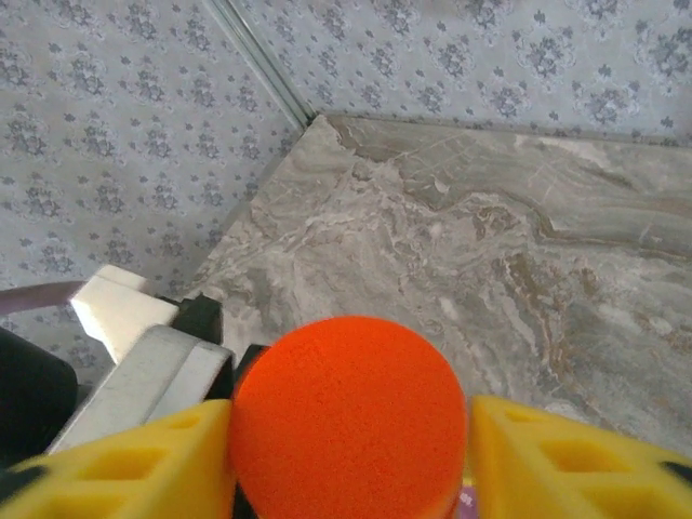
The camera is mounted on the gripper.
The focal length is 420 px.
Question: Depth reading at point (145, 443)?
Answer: ~71 millimetres

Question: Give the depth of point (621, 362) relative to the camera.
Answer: ~356 millimetres

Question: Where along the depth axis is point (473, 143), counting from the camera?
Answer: ~575 millimetres

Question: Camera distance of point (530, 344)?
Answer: ~400 millimetres

